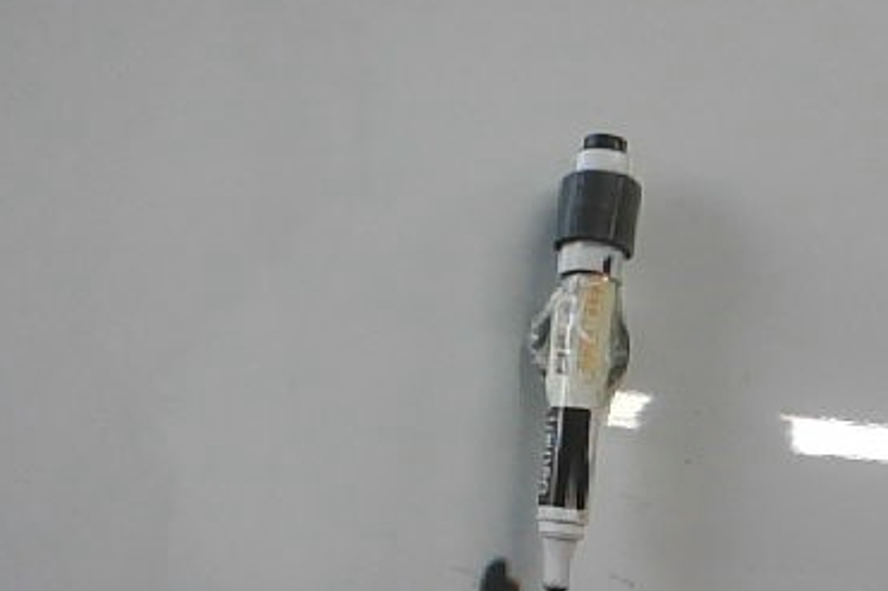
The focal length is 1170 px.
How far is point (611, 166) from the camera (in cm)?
33.6
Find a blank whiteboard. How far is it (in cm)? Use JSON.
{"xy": [70, 388], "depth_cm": 36.0}
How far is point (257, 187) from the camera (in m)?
0.364
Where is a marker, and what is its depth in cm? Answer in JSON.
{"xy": [582, 367], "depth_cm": 33.1}
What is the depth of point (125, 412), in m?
0.359
